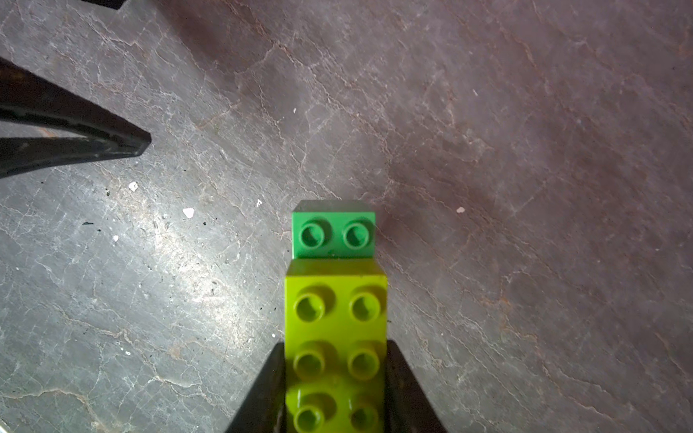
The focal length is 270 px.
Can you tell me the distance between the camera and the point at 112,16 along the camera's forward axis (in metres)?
0.20

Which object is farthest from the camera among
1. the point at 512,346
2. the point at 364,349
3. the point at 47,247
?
the point at 512,346

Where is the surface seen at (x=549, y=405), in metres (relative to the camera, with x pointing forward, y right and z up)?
(0.292, 0.204, -0.179)

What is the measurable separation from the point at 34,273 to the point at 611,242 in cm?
52.4

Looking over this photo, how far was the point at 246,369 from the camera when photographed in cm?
24.4

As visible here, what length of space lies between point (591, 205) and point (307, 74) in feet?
0.95

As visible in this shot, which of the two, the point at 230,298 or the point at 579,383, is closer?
the point at 230,298

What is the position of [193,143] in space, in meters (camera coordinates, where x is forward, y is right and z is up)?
(0.216, -0.129, 0.057)

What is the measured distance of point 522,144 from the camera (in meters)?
0.26

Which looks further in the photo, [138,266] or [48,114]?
[138,266]

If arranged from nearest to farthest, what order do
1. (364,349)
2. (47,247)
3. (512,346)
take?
(364,349) → (47,247) → (512,346)

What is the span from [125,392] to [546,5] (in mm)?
493

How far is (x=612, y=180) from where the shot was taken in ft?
0.90

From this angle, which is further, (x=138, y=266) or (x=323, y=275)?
(x=138, y=266)

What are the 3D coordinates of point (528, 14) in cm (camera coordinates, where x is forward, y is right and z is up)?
(24.4, 16.0, 16.7)

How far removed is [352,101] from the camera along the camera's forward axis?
231 millimetres

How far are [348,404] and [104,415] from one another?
284 millimetres

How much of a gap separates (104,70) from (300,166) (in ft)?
0.56

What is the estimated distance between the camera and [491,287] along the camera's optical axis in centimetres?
26.8

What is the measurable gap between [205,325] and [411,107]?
257 mm

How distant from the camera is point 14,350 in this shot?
21.3cm

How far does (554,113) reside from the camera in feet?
0.84

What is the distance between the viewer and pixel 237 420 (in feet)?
0.20
